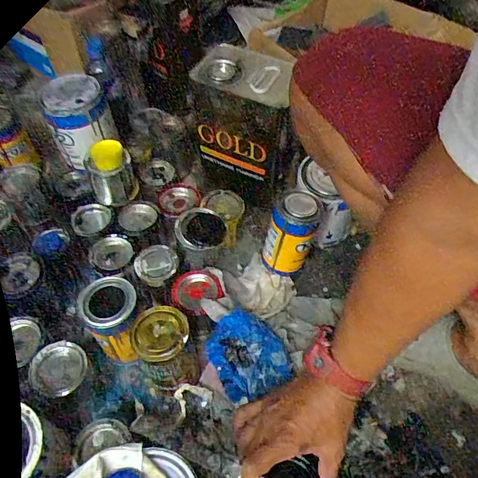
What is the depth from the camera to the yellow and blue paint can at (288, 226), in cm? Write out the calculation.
Edge pixels: (301, 189), (281, 275)
Real span across the line of sight ≈ 13.9 cm
Apparent span = √((301 − 281)² + (275 − 189)²) = 88 px
Focal length ≈ 430 px
Distance = focal length × real span ÷ apparent span = 430 × 13.9 ÷ 88 = 67.9 cm
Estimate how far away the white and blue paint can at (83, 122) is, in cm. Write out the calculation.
Edge pixels: (47, 82), (85, 169)
Real span across the line of sight ≈ 16.1 cm
Apparent span = √((85 − 47)² + (169 − 82)²) = 95 px
Distance = focal length × real span ÷ apparent span = 430 × 16.1 ÷ 95 = 72.9 cm
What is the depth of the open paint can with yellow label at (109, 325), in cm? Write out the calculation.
Edge pixels: (115, 276), (115, 361)
Real span across the line of sight ≈ 11.9 cm
Apparent span = 361 − 276 = 85 px
Distance = focal length × real span ÷ apparent span = 430 × 11.9 ÷ 85 = 60.2 cm
